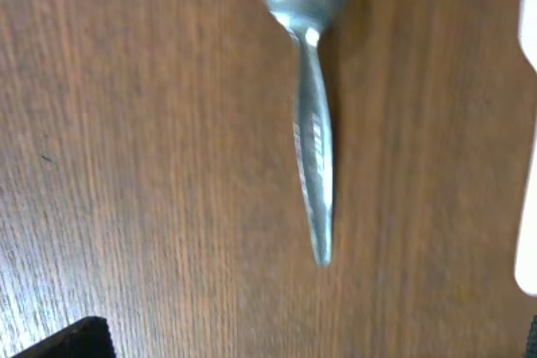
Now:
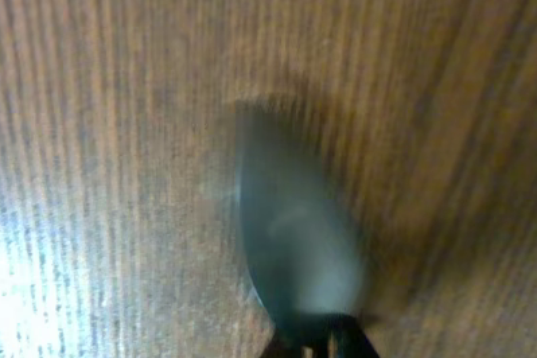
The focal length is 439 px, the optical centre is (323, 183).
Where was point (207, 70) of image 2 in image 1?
out of view
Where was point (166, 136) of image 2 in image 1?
out of view
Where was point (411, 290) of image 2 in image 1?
[399, 31]
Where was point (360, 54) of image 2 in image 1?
out of view
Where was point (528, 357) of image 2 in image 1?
[484, 87]
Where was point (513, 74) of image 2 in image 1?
out of view
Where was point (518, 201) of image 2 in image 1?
out of view
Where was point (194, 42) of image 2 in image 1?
out of view
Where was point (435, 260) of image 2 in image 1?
[411, 7]
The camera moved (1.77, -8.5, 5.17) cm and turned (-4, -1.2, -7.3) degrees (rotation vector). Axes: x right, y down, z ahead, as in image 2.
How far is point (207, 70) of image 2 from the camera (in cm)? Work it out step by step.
In image 1: out of view, so can't triangulate
Estimated depth ≈ 7.5 cm
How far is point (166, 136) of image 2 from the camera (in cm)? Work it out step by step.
In image 1: out of view, so can't triangulate
Estimated depth ≈ 7.9 cm
